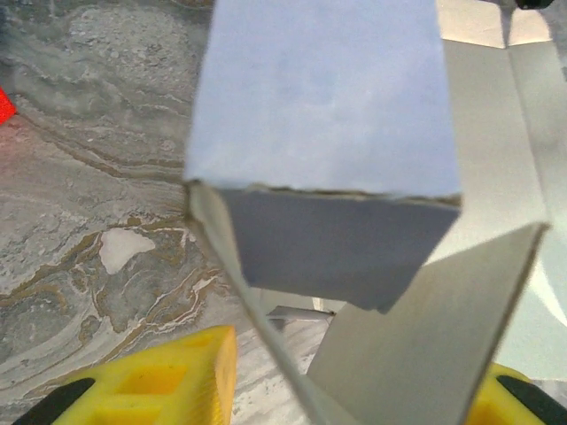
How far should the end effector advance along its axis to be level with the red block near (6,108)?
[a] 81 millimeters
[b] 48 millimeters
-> a
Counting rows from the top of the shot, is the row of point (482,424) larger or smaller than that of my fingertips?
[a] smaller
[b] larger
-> b
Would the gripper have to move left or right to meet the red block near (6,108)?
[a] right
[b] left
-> b
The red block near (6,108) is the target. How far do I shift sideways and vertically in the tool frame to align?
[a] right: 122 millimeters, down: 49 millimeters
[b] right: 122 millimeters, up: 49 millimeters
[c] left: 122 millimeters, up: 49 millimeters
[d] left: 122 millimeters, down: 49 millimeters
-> c
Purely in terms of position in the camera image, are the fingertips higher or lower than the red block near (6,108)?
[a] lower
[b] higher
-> a
